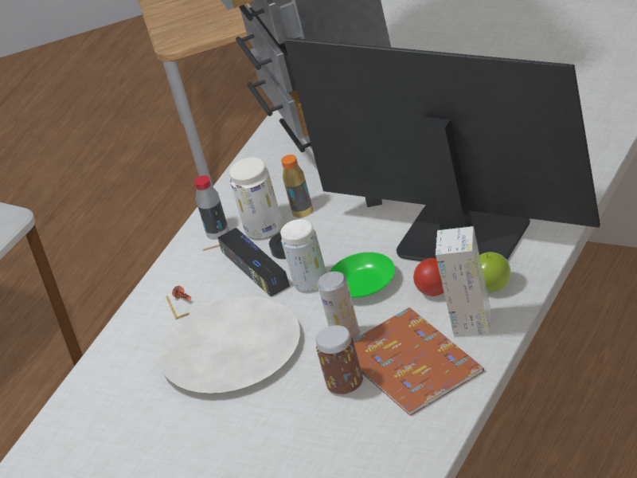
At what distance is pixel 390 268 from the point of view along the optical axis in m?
3.885

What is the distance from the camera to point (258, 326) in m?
3.854

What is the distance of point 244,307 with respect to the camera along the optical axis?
12.774ft

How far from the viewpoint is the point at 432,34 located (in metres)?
4.523

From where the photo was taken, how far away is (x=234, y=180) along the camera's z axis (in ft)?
13.107

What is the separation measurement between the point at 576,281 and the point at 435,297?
1193 mm

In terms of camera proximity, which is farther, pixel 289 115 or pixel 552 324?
pixel 552 324

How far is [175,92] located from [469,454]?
4.371 ft

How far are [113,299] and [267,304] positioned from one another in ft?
4.748

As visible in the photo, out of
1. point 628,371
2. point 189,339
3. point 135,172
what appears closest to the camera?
point 189,339

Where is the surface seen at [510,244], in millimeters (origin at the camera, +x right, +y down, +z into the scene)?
(355, 11, 3878)

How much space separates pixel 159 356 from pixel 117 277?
1533 millimetres

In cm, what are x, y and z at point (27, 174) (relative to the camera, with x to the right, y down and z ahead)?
(-80.4, -17.9, 580.2)

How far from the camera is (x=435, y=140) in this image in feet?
12.376

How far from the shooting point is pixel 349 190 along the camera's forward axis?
157.17 inches

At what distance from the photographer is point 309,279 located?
388.5 cm

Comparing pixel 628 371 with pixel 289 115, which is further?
pixel 628 371
